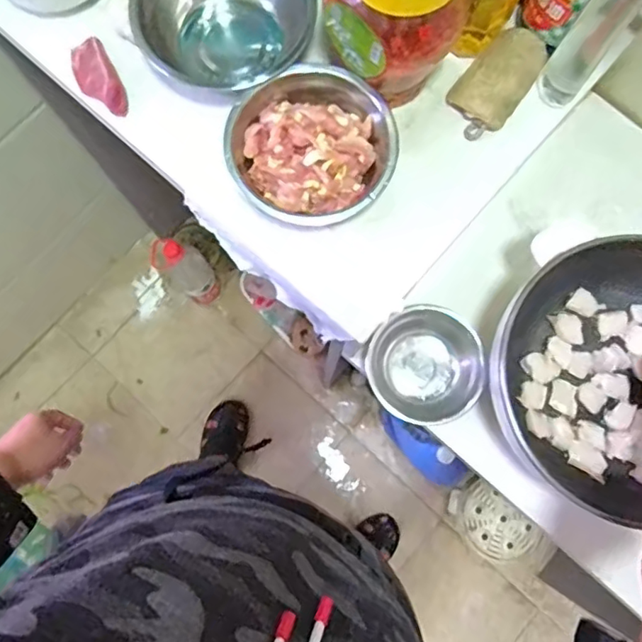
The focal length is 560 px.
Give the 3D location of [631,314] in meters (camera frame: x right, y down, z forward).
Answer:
(0.335, -0.007, 0.606)

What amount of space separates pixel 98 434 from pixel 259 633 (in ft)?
3.702

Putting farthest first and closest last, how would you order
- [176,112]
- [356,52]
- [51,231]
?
1. [51,231]
2. [176,112]
3. [356,52]

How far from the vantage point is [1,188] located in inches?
36.67

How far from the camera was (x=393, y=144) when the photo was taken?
48.5 centimetres

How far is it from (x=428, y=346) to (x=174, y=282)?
840mm

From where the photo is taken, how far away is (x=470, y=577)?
1.236 m

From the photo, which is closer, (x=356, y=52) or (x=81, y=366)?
(x=356, y=52)

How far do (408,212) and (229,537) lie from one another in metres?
0.332

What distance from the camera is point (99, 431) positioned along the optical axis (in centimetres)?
130.3

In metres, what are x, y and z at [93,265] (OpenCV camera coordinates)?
(-0.526, -0.128, 1.295)

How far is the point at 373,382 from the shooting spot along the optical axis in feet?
2.032

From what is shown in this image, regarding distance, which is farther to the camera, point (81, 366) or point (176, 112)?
point (81, 366)

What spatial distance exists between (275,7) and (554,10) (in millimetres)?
256

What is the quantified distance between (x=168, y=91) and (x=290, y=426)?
0.917m

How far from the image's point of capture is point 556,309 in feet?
2.006

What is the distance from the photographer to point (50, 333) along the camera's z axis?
1.326 m

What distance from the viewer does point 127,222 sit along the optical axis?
129.5 cm

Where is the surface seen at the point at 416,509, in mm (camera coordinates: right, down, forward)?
(217, 429, 1275)

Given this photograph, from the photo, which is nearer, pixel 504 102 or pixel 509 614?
pixel 504 102

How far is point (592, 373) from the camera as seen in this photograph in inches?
23.54

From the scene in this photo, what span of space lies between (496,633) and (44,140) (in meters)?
1.302

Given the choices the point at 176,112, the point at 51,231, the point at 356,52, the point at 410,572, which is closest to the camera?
the point at 356,52
